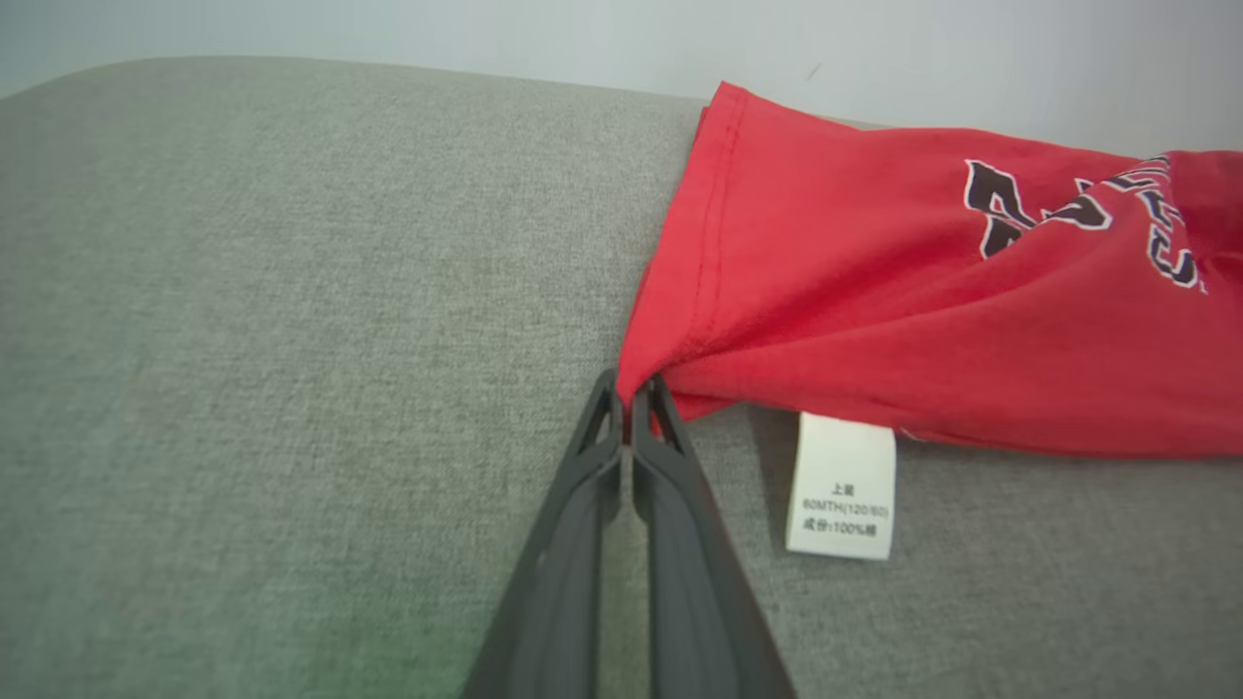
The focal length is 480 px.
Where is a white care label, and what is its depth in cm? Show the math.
Position in the image: (839, 525)
Endpoints: (836, 555), (853, 422)
Size in pixels = √((853 - 836)² + (555 - 422)²) = 134 px
Physical size ≈ 3.2 cm
Distance = focal length × physical size / size in pixels = 480 × 3.2 / 134 = 11.5 cm
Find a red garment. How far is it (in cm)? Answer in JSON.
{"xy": [956, 284], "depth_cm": 16.5}
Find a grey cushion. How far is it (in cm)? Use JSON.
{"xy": [325, 246], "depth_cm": 15.8}
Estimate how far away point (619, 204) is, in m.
0.20
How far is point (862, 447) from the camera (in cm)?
11.6
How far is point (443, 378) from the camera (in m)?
0.13
